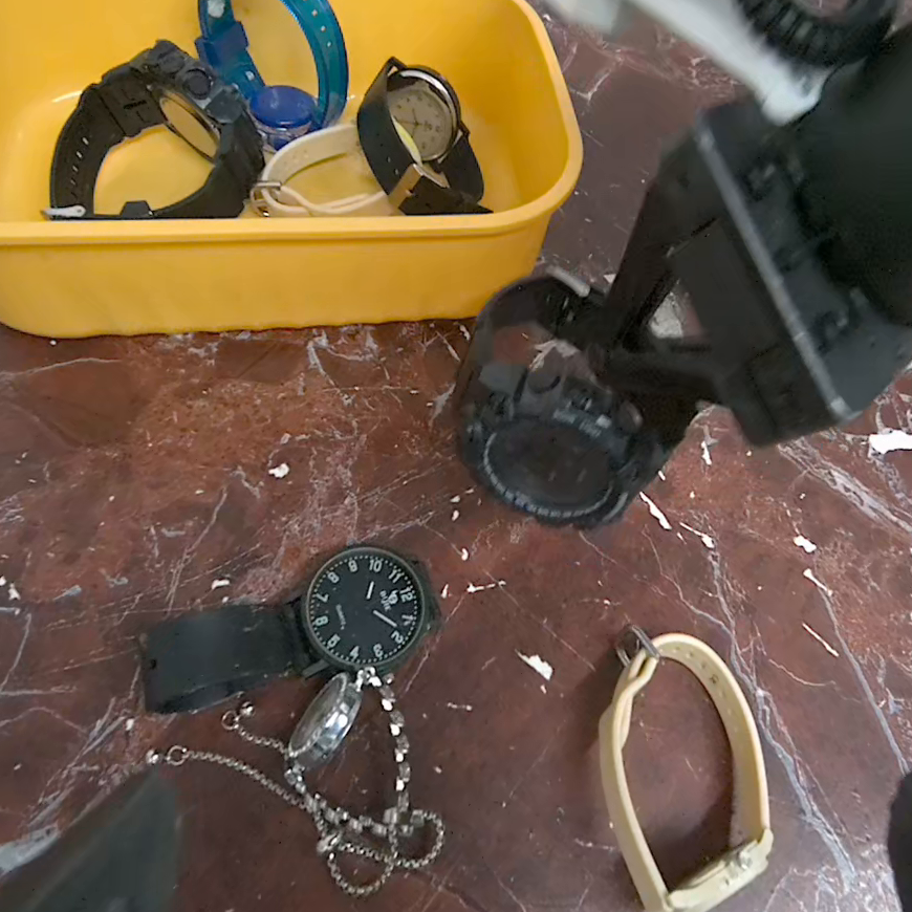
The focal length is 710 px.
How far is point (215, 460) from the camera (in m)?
0.255
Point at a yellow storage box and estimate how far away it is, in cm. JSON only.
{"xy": [9, 22], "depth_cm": 29.4}
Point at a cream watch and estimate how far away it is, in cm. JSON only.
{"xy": [708, 887], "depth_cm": 18.6}
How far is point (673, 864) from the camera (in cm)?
21.4
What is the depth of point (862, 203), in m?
0.142
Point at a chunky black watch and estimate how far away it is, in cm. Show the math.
Position in the image: (163, 88)
Edge pixels: (63, 129), (256, 129)
Size in the image = 256 - 63 = 193 px
Real size ≈ 8.4 cm
Distance = focal length × real size / size in the image = 710 × 8.4 / 193 = 30.9 cm
